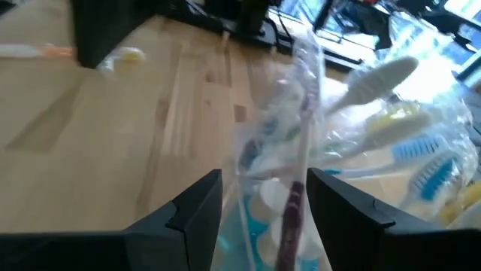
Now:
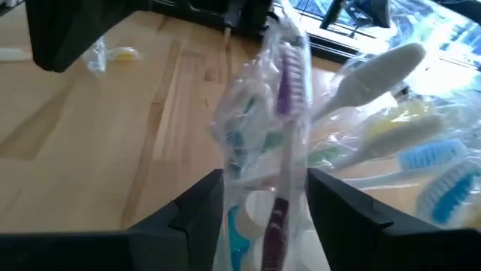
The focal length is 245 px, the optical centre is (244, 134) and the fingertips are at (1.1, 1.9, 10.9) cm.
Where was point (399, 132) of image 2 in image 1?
[396, 126]
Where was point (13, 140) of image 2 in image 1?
[29, 134]
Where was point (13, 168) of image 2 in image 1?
[31, 160]
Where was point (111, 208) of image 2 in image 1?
[126, 200]
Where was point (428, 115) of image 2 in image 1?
[419, 113]
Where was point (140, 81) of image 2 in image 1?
[145, 81]
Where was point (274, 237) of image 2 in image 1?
[296, 216]
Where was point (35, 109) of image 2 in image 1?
[48, 105]
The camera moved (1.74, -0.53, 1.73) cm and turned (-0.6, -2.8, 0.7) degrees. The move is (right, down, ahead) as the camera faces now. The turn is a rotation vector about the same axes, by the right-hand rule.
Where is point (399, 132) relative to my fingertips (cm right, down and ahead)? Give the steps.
Match in image 1: (396, 126)
Lens distortion: small
Without the rotation = (396, 126) rotated by (0.6, 2.8, -0.7) degrees = (413, 121)
Disparity in x = 413 - 399 = 14 px
Pixels from centre = 413 - 244 = 169 px
Depth = (focal length * move right - pixels from centre * move ahead) / disparity = (245 * 1.74 - 169 * 1.73) / 14 = (426.3 - 292.37) / 14 = 133.93 / 14 = 9.6 cm
Right of the camera = (x - centre x) * depth / focal length = (399 - 244) * 9.6 / 245 = 6.1 cm
Down from the camera = (y - centre y) * depth / focal length = (132 - 134) * 9.6 / 245 = -0.1 cm
From the fingertips = (right, down, depth) - fingertips = (6.1, -0.1, 9.6) - (1.1, 1.9, 10.9) = (5.0, -2.0, -1.3) cm
Would closing now pinch that exact spot? no
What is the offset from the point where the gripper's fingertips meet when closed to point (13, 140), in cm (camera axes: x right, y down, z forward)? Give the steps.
Match in image 1: (29, 134)
Lens distortion: small
Without the rotation = (29, 134) rotated by (0.6, 2.8, -0.7) degrees = (49, 134)
Disparity in x = 49 - 13 = 36 px
Pixels from centre = 49 - 244 = -195 px
Depth = (focal length * move right - pixels from centre * move ahead) / disparity = (245 * 1.74 - (-195) * 1.73) / 36 = (426.3 - (-337.35)) / 36 = 763.65 / 36 = 21.2 cm
Right of the camera: about -20.4 cm
Down from the camera: about 0.6 cm
From the fingertips = (right, down, depth) - fingertips = (-20.4, 0.6, 21.2) - (1.1, 1.9, 10.9) = (-21.5, -1.3, 10.3) cm
Would closing now pinch that exact spot? no
